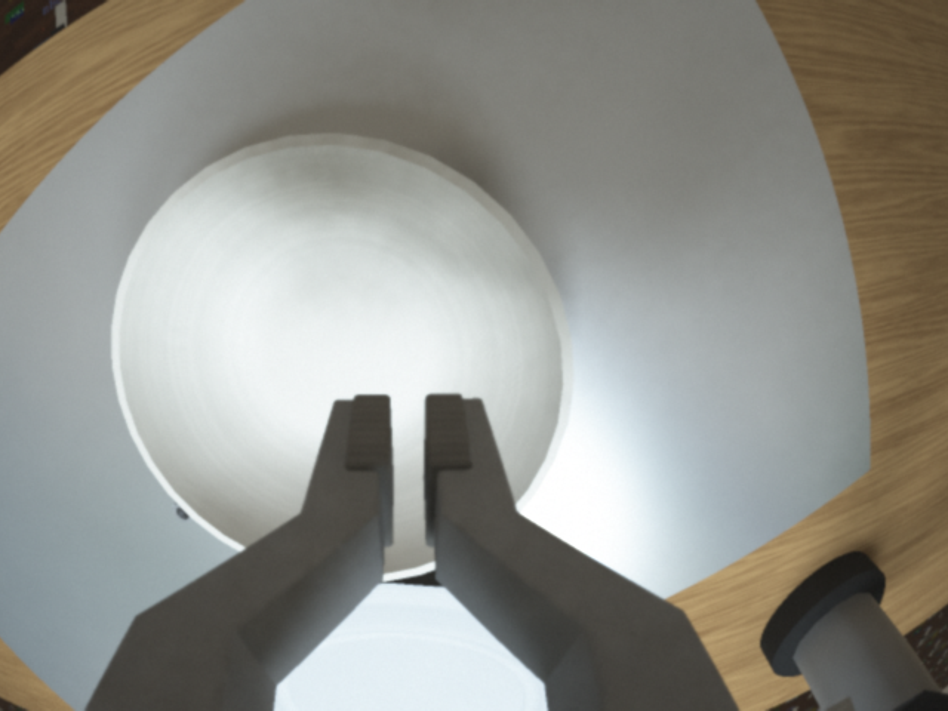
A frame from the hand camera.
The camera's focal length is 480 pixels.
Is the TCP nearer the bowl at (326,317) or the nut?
the bowl
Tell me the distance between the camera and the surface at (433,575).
19 centimeters
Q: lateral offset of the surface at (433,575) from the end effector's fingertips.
right 1 centimeter
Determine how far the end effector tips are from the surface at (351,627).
15 centimeters
